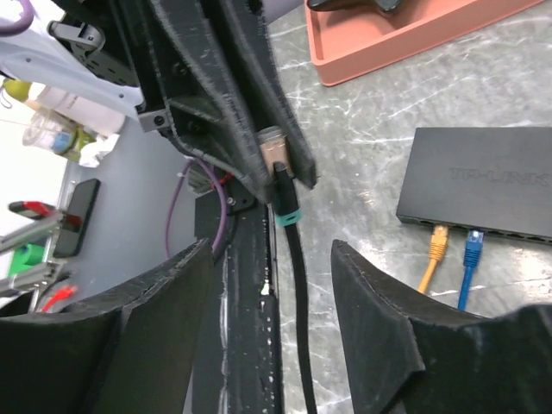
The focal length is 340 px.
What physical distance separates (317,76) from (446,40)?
0.566 ft

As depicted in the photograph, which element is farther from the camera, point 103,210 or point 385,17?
point 103,210

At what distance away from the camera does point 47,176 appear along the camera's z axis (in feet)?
2.739

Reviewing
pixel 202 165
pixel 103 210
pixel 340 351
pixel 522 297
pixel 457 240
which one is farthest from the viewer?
pixel 103 210

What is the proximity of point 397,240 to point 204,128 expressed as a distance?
24.7 centimetres

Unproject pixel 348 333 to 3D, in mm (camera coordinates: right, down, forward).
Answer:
(21, 40, 106)

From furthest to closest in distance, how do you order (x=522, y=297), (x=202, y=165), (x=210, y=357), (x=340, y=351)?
(x=202, y=165), (x=210, y=357), (x=340, y=351), (x=522, y=297)

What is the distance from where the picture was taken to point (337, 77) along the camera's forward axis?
46.1 cm

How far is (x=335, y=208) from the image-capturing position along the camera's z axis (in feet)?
1.320

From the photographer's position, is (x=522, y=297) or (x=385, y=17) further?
(x=385, y=17)

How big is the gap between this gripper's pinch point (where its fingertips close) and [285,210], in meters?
0.018

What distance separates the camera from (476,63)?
0.374 meters

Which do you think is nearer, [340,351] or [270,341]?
[340,351]

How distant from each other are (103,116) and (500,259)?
743mm

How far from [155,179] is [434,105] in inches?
18.41

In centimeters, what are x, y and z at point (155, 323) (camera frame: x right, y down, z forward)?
(-3.1, 2.9, 8.4)

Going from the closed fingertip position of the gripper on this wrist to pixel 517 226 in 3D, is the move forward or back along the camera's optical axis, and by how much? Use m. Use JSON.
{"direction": "forward", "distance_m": 0.129}

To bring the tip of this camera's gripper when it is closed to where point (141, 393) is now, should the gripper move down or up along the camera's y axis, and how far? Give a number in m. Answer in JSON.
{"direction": "down", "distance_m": 0.025}

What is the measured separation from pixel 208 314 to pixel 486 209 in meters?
0.340

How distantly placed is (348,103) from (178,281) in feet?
1.309

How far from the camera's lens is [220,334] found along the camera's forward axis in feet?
1.381

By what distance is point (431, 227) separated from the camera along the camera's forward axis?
33.8cm

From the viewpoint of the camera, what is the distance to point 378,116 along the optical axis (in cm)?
41.7

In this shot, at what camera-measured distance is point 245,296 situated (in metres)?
0.424

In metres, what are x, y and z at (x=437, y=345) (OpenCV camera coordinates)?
(0.022, 0.019, 0.047)

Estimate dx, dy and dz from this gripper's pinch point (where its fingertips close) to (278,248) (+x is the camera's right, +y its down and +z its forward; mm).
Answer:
(0, 36, 276)

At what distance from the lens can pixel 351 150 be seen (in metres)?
0.420
